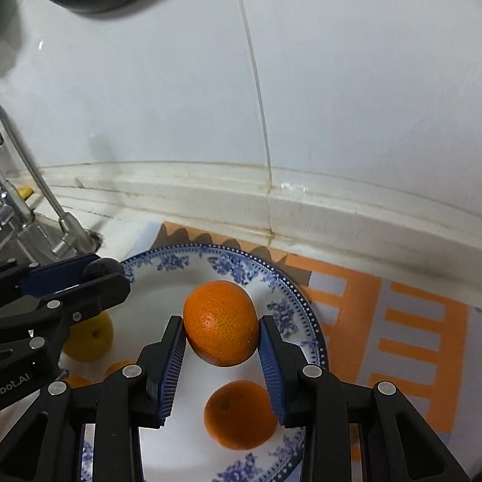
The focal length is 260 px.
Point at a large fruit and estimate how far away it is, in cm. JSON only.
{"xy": [218, 313], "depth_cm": 10.3}
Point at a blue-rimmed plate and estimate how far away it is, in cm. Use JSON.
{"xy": [188, 471], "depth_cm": 11.1}
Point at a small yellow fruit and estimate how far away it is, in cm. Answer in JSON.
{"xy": [91, 338], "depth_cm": 15.7}
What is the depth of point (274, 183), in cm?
21.0
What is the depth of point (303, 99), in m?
0.145
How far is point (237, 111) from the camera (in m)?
0.176
